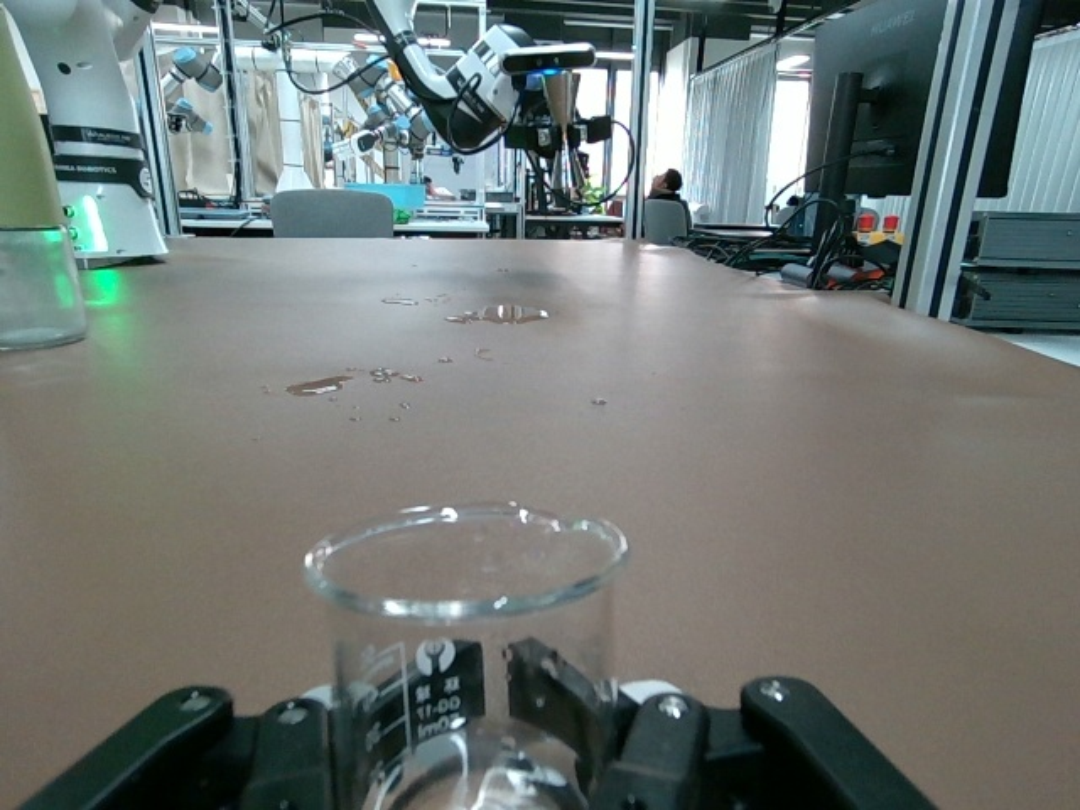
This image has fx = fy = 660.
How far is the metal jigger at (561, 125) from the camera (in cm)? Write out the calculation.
Actual size ≈ 17.0 cm
Opposite edges: (560, 73), (565, 206)
Size in the image = sqrt((565 - 560)^2 + (206 - 73)^2) = 133 px
Distance = focal length * actual size / size in the image = 660 * 17.0 / 133 = 84.4 cm
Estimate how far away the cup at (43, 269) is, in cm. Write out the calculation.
Actual size ≈ 8.5 cm
Opposite edges: (43, 226), (43, 346)
Size in the image = 346 - 226 = 120 px
Distance = focal length * actual size / size in the image = 660 * 8.5 / 120 = 46.8 cm
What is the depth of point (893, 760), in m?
0.141
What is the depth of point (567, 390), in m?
0.405
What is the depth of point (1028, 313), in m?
0.667
